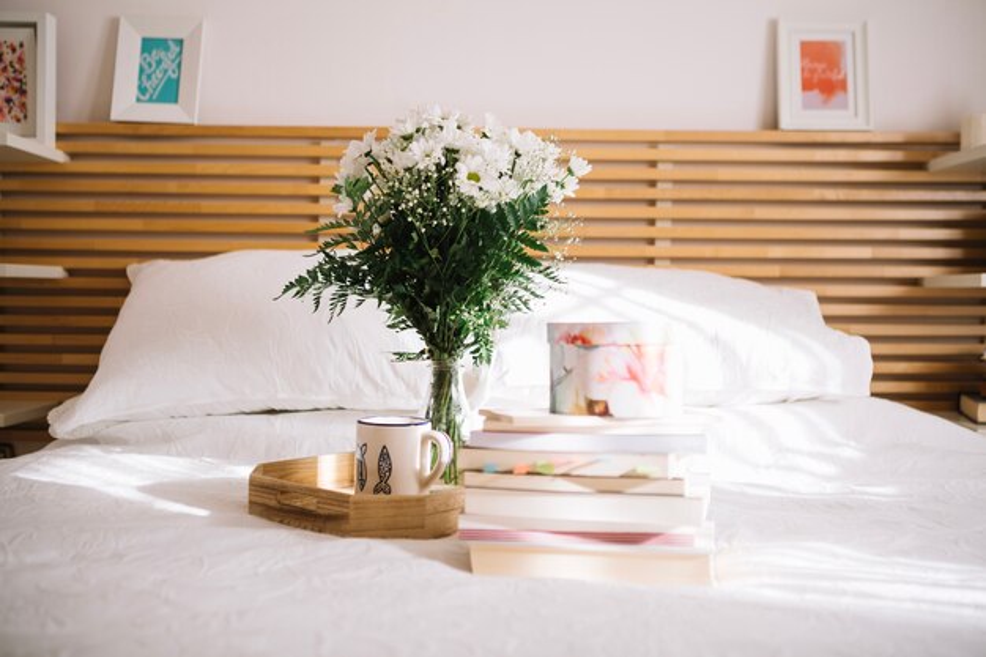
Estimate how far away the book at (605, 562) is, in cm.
81.6
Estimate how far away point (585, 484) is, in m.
0.837
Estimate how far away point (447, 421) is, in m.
1.104
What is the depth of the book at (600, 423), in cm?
85.8
